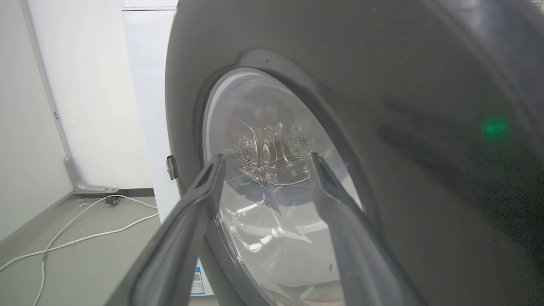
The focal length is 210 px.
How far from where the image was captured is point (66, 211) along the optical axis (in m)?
0.979

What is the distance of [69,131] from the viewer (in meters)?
0.969

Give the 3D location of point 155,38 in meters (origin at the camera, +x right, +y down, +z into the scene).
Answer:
(-0.201, -0.191, 0.361)

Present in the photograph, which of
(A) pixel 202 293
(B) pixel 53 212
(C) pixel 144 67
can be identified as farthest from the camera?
(B) pixel 53 212

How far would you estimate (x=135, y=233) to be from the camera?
0.870 m

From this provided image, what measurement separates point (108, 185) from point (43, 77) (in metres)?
0.569

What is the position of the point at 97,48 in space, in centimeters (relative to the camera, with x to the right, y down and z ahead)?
(-73.8, -42.2, 86.1)

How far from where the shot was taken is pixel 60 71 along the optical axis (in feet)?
2.873

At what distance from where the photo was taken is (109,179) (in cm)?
107.9

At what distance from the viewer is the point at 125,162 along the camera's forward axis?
3.467ft

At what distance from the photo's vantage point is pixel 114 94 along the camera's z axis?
3.078ft

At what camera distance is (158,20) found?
1.153ft

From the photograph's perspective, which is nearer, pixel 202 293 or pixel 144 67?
pixel 144 67

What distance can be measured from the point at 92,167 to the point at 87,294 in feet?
2.137

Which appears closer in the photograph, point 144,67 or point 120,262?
point 144,67

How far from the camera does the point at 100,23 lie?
830 millimetres

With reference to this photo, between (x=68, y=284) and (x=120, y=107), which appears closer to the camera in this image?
(x=68, y=284)

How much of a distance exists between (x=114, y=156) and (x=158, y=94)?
34.43 inches

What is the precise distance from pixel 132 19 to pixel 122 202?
1.032 m

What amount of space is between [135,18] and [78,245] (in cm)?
92.8

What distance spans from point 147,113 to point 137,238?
27.13 inches

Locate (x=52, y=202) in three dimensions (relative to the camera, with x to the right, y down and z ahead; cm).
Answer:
(-99.4, 25.2, 91.0)

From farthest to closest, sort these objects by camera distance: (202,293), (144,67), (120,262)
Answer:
(120,262) > (202,293) > (144,67)
